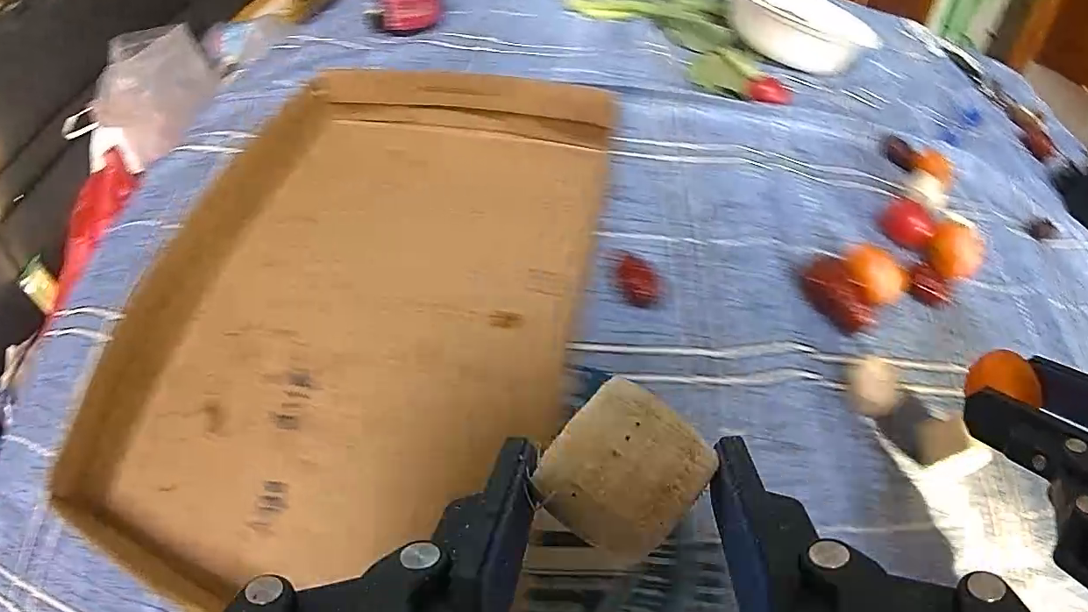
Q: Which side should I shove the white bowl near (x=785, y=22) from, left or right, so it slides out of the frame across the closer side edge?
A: left
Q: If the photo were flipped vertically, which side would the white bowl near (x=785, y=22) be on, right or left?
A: right
